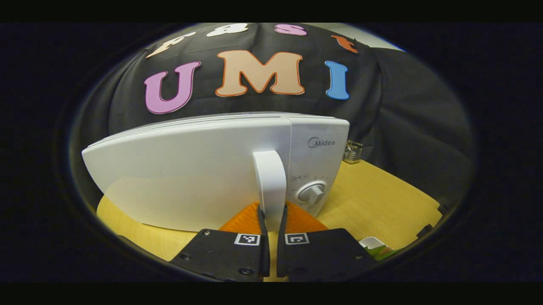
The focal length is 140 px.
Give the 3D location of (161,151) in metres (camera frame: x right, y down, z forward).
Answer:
(-0.105, -0.005, 0.099)

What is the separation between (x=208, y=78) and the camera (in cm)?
38.4

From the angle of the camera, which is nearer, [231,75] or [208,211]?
[208,211]

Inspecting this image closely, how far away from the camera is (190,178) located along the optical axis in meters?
0.117

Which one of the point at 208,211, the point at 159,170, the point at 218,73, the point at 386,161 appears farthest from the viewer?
the point at 386,161

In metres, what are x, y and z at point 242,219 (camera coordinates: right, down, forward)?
(-0.025, 0.065, 0.106)

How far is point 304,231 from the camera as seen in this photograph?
8.7 cm

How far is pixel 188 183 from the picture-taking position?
4.68 inches

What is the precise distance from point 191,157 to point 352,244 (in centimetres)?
15.0

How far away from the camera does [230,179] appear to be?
0.127 m

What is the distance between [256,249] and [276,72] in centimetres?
57.0

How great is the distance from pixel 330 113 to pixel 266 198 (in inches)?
21.77

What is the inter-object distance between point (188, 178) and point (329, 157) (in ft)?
0.506

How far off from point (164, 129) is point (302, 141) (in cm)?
13.3

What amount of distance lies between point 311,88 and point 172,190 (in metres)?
0.584

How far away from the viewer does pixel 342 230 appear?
75 mm

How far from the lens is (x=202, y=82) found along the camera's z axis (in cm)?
38.6

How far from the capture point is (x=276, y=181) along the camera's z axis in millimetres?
106

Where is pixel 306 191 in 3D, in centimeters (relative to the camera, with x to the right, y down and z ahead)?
(4.2, 4.9, 15.1)

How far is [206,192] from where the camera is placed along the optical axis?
0.128m

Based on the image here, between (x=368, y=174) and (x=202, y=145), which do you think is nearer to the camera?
(x=202, y=145)

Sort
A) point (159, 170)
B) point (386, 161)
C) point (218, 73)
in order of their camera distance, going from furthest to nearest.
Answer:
point (386, 161)
point (218, 73)
point (159, 170)

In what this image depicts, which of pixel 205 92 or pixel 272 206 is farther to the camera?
pixel 205 92
